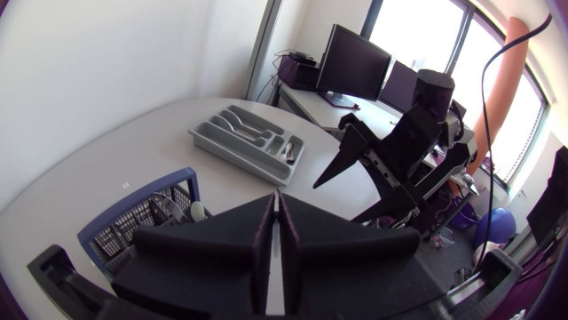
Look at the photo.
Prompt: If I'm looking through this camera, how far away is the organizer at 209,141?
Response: 23.3 inches

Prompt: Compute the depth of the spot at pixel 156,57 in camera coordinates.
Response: 24.9 inches

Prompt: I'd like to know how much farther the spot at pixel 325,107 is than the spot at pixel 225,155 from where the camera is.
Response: 28.0 inches

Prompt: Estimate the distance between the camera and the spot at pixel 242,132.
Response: 30.3 inches

